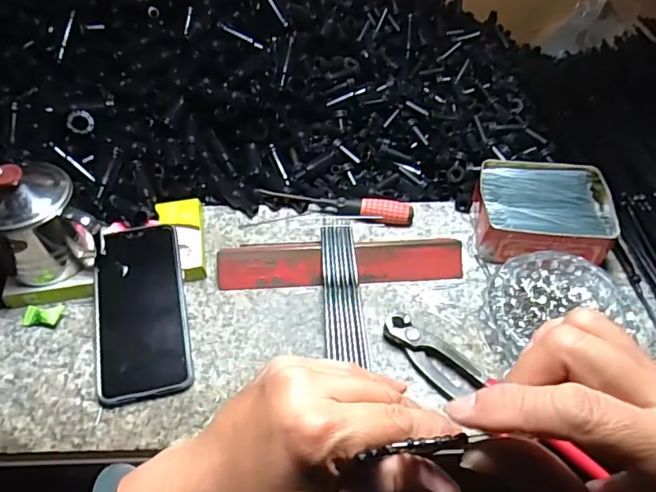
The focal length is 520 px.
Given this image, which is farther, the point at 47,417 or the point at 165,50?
the point at 165,50

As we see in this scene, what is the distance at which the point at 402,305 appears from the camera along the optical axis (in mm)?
480

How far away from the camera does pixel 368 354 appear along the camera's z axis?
1.458 feet

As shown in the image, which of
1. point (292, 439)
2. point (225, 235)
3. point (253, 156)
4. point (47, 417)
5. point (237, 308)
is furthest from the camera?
point (253, 156)

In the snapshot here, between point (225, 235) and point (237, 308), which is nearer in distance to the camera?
point (237, 308)

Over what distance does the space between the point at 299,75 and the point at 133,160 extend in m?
0.211

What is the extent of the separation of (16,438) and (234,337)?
18.1 centimetres

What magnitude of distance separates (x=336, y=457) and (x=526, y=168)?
17.03 inches

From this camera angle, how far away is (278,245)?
0.528m

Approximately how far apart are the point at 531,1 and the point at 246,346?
2.366ft

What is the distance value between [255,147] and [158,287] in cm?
21.7

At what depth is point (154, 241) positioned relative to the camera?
48.5 cm

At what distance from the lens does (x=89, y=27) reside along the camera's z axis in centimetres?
61.9

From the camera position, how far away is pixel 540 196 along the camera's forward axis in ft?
1.717

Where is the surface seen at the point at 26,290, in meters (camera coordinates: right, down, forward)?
(-0.275, 0.041, 0.471)

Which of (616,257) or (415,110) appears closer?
(616,257)

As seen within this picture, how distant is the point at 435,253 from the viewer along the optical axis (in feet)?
1.624

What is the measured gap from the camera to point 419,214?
0.557m

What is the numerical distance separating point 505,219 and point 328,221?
17.8 centimetres

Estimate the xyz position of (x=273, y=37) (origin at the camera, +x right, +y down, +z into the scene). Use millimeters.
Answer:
(-66, -251, 621)

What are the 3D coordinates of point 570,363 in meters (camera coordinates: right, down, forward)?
(0.085, 0.041, 0.181)

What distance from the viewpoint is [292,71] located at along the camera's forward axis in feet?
1.969

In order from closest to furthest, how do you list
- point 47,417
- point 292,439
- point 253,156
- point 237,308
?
point 292,439, point 47,417, point 237,308, point 253,156
